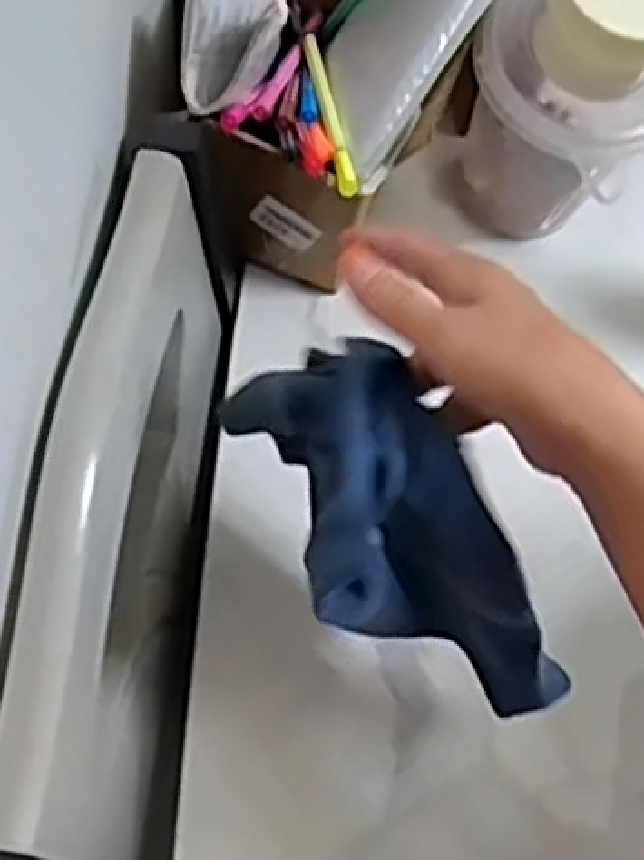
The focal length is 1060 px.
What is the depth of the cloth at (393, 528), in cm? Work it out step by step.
Edges: (316, 348), (500, 717)
Physical size ≈ 17.6 cm
Size in the image = √((500 - 316)² + (717 - 348)²) = 412 px
Distance from the camera = focal length · physical size / size in the image = 1060 · 17.6 / 412 = 45.3 cm
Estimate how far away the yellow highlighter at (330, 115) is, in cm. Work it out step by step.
Edges: (304, 34), (352, 197)
Physical size ≈ 9.6 cm
Size in the image = √((352 - 304)² + (197 - 34)²) = 170 px
Distance from the camera = focal length · physical size / size in the image = 1060 · 9.6 / 170 = 59.9 cm
